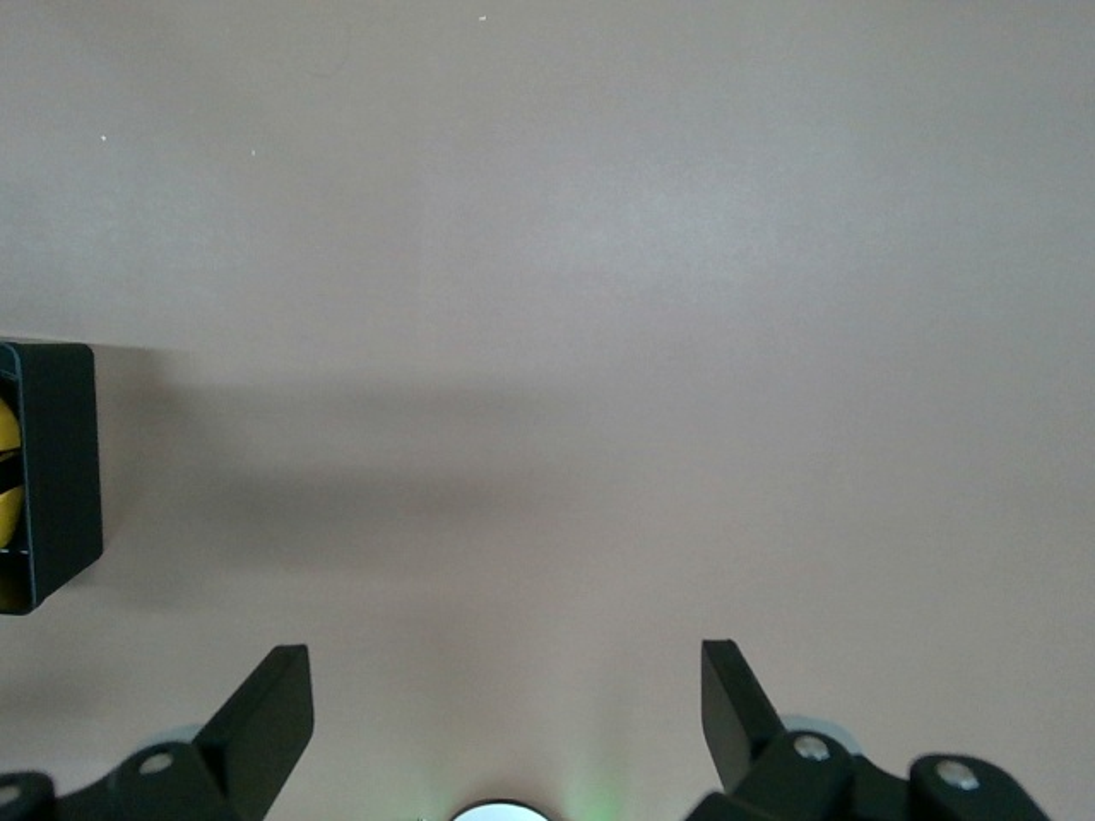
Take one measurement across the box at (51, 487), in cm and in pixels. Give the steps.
Real size ≈ 22.3 cm
Edge pixels: (51, 344), (51, 594)
Size in the image = 594 − 344 = 250 px
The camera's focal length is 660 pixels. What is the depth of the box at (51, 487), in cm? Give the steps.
Distance = focal length × real size ÷ size in the image = 660 × 22.3 ÷ 250 = 58.9 cm
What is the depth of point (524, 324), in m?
0.627
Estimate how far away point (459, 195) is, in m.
0.608
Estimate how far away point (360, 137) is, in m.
0.601
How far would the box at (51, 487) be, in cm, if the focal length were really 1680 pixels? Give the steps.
Distance = focal length × real size ÷ size in the image = 1680 × 22.3 ÷ 250 = 149.9 cm
